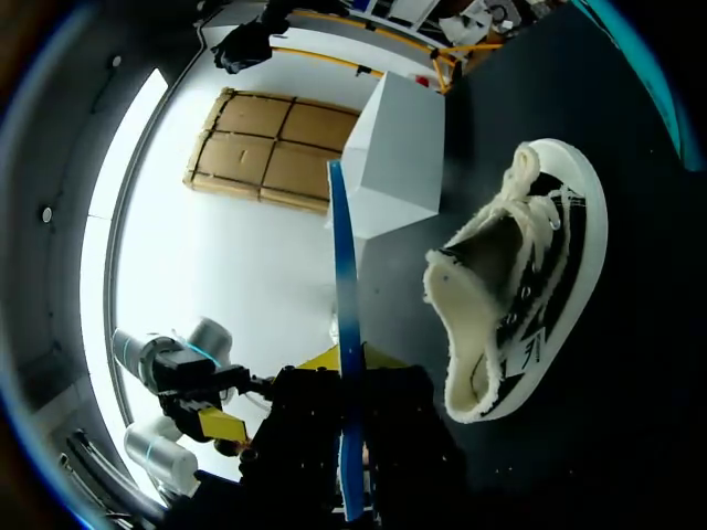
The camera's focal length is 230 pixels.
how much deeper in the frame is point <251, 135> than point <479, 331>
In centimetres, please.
110.0
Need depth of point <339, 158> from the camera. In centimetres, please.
138.5
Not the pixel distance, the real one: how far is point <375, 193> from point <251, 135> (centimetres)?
139.6
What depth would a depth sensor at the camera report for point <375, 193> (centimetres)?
34.7
